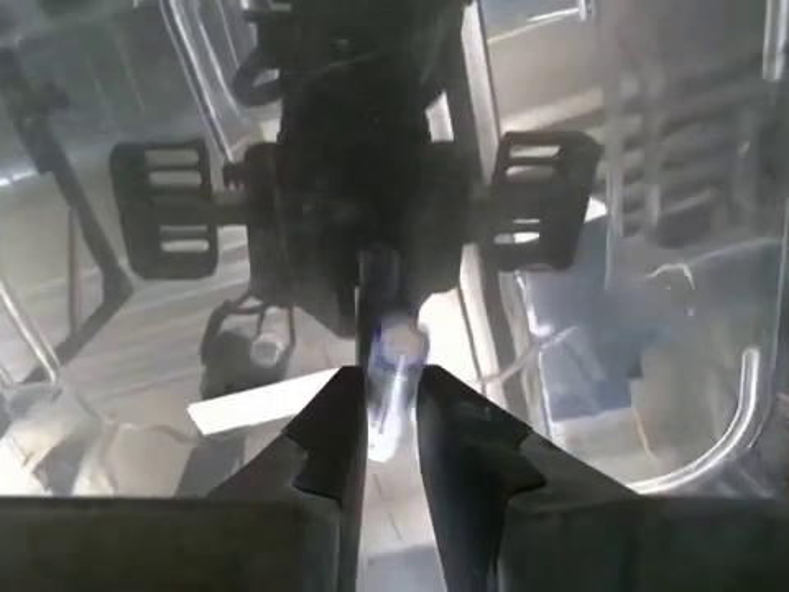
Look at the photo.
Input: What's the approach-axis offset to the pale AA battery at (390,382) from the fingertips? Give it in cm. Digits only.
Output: 0.6
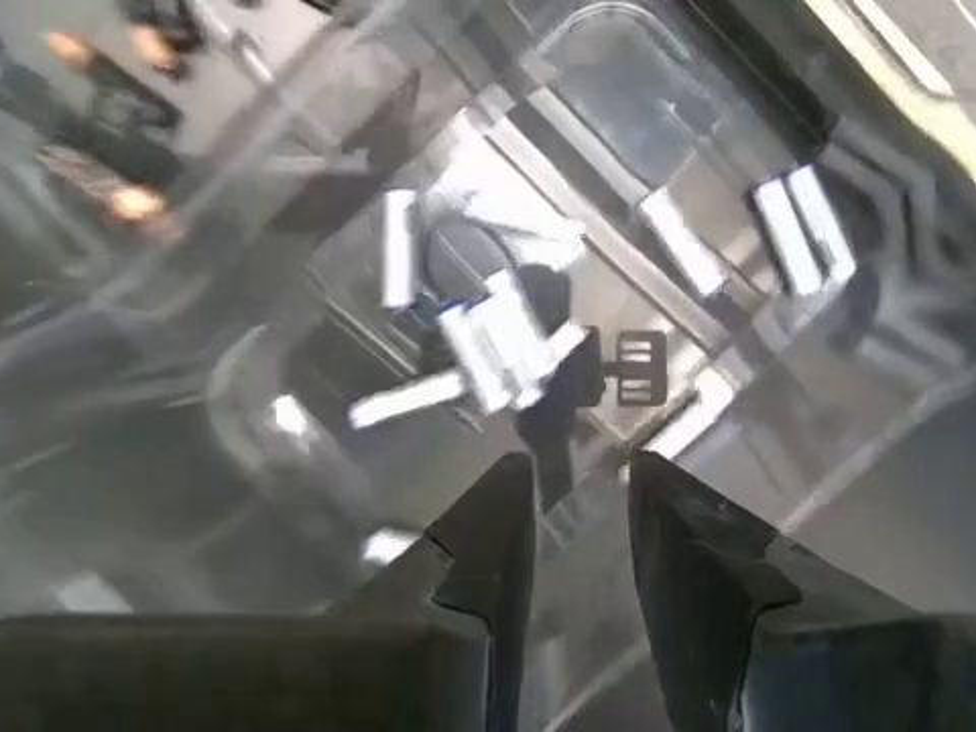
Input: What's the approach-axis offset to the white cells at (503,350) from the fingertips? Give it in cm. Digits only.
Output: 13.1
